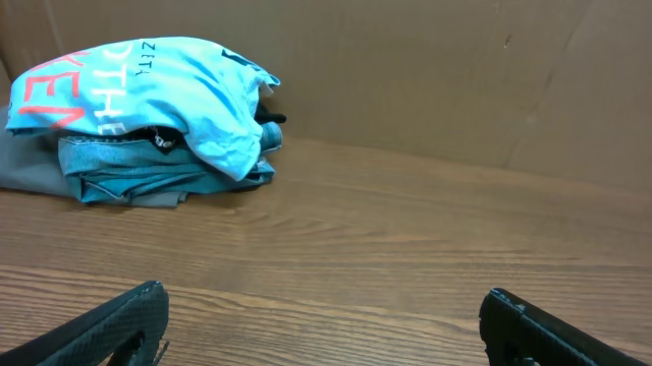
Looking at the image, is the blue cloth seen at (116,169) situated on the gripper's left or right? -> With the gripper as reference, the blue cloth seen at (116,169) sits to the left.
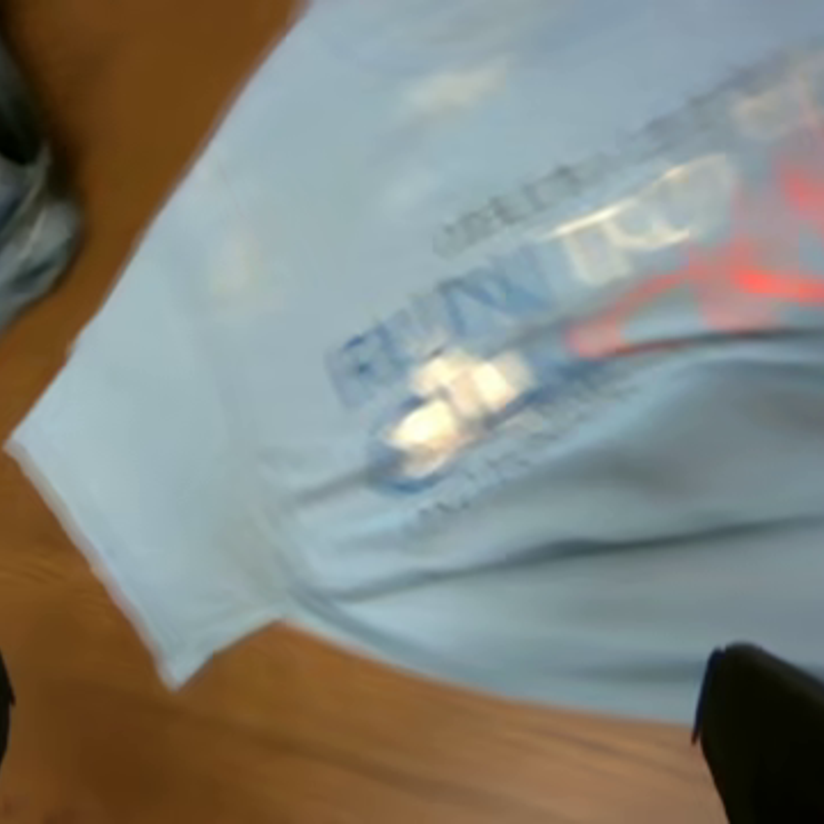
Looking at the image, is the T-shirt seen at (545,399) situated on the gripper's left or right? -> With the gripper as reference, the T-shirt seen at (545,399) sits to the right.
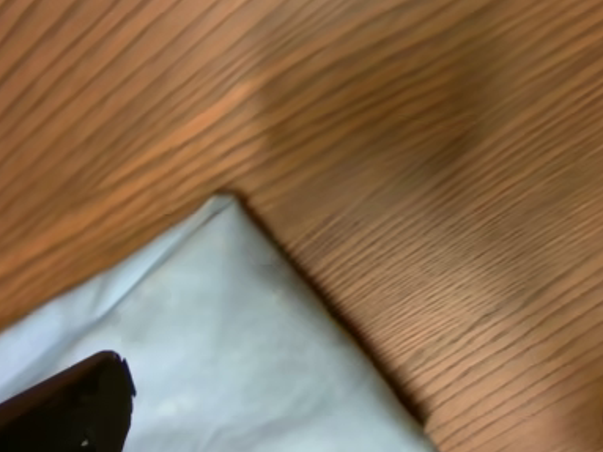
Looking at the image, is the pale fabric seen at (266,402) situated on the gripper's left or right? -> With the gripper as reference, the pale fabric seen at (266,402) sits to the left.
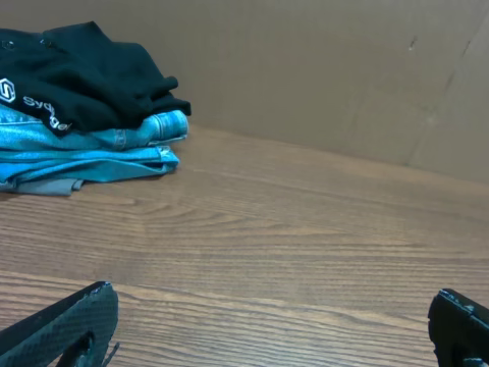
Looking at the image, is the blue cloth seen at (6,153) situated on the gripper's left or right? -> With the gripper as reference, the blue cloth seen at (6,153) sits to the left.
